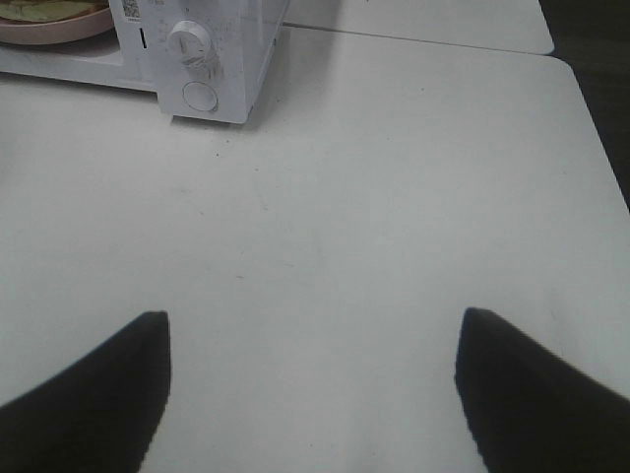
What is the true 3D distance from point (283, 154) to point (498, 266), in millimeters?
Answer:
Estimated: 244 mm.
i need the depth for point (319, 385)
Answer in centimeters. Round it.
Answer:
About 36 cm from the camera.
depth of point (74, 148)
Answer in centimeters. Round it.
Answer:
Around 51 cm.
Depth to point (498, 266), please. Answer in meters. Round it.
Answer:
Depth: 0.45 m.
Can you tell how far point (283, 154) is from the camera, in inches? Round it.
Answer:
Maybe 21 in.
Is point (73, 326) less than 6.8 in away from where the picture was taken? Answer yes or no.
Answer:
no
